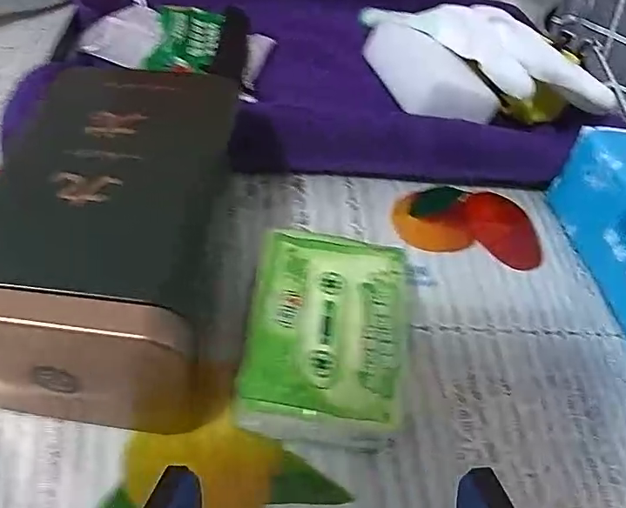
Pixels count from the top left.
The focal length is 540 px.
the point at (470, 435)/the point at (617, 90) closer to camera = the point at (470, 435)
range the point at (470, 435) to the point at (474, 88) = 19 cm
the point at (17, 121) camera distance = 21 cm
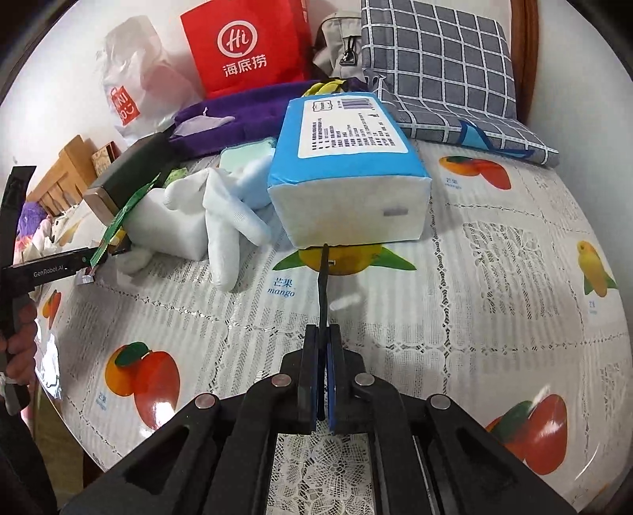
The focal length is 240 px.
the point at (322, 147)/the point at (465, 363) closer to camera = the point at (465, 363)
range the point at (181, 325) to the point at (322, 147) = 14 cm
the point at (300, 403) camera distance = 7 cm
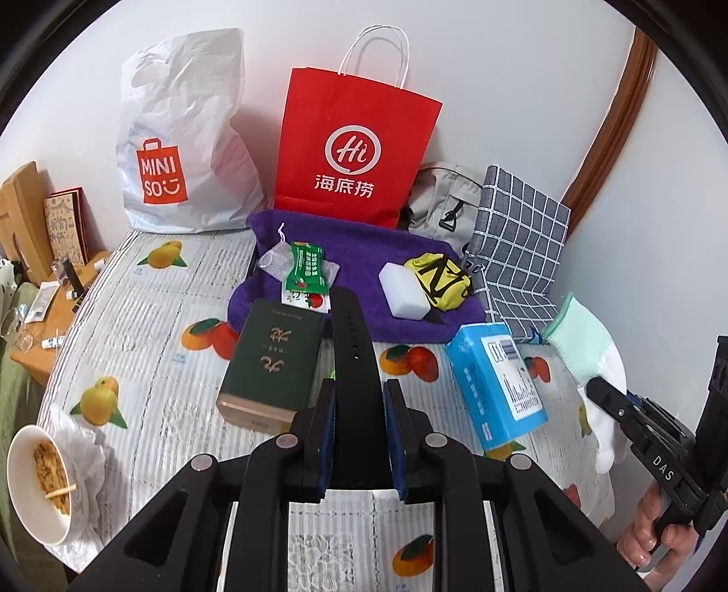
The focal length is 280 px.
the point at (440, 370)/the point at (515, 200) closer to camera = the point at (440, 370)
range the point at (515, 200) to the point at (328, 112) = 35 cm
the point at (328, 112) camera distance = 32 cm
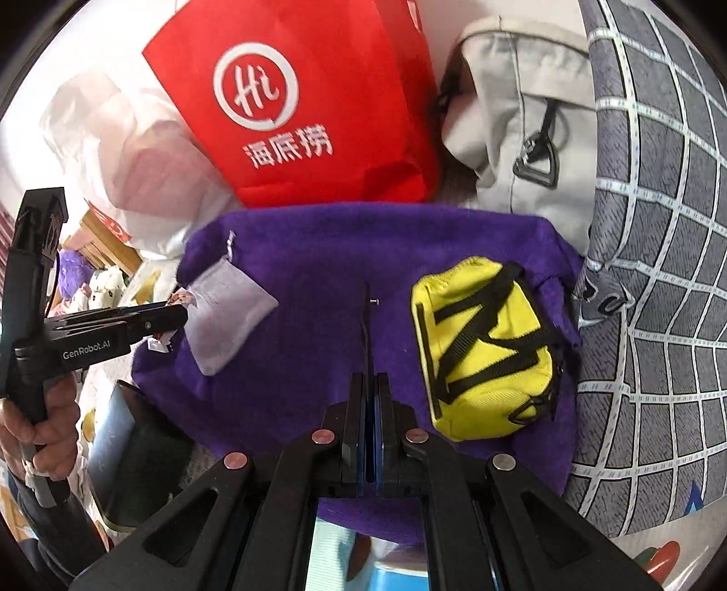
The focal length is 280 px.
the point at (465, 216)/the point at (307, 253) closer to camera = the point at (465, 216)
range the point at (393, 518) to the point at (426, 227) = 19 cm
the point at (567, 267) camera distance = 14 cm
